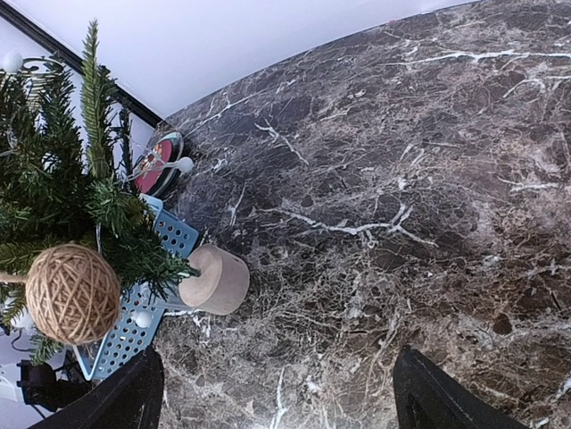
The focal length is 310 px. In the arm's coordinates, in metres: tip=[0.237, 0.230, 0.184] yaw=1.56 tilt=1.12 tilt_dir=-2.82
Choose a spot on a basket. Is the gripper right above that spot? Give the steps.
Basket: pixel (100, 357)
Where the gripper would land: (399, 373)
Offset right in the image ≈ -0.382 m
Offset up in the image ≈ 0.016 m
Image right, in the arm's axes = (cos(yaw), sin(yaw)) = (cos(1.56), sin(1.56)) = (0.011, 1.000)
Image up, in the arm's axes = (-sin(yaw), cos(yaw)) = (-1.000, 0.011)
Move = offset right * image right + offset up * image up = -0.382 * (0.011, 1.000) + 0.016 * (-1.000, 0.011) = (-0.020, -0.382) m
New position = tip + move = (0.237, 0.230) + (-0.020, -0.382) = (0.217, -0.152) m
Length of the move = sqrt((-0.020)^2 + (-0.382)^2) = 0.383 m
Lined up (within 0.02 m)? 0.383 >= 0.02, so no
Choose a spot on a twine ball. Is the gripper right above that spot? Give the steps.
Twine ball: pixel (72, 285)
Where the gripper would land: (399, 373)
Offset right in the image ≈ -0.085 m
Offset up in the image ≈ 0.030 m
Image right, in the arm's axes = (cos(yaw), sin(yaw)) = (cos(1.56), sin(1.56)) = (0.011, 1.000)
Image up, in the arm's axes = (-sin(yaw), cos(yaw)) = (-1.000, 0.011)
Move = offset right * image right + offset up * image up = -0.085 * (0.011, 1.000) + 0.030 * (-1.000, 0.011) = (-0.031, -0.085) m
New position = tip + move = (0.237, 0.230) + (-0.031, -0.085) = (0.206, 0.145) m
Length of the move = sqrt((-0.031)^2 + (-0.085)^2) = 0.090 m
Lined up (within 0.02 m)? 0.090 >= 0.02, so no
